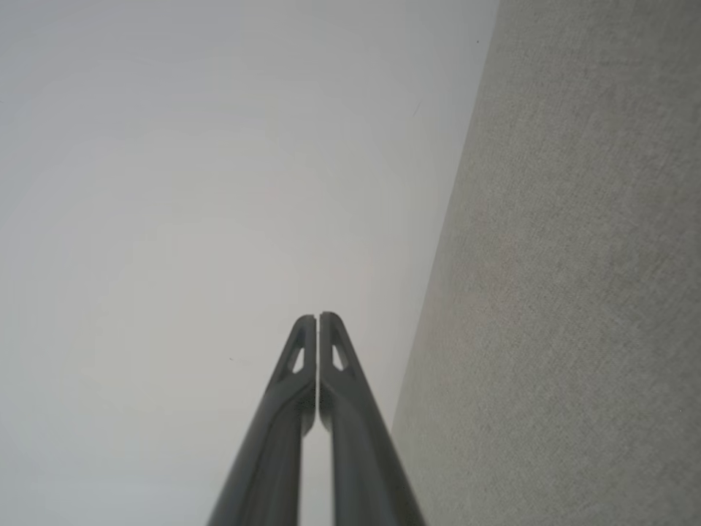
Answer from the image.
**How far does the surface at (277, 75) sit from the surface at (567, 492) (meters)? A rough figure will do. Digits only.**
0.50

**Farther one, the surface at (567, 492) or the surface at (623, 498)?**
surface at (567, 492)

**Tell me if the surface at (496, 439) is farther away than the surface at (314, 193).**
no

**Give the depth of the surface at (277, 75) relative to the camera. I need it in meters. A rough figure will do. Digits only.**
0.47

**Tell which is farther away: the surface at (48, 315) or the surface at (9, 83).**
surface at (48, 315)

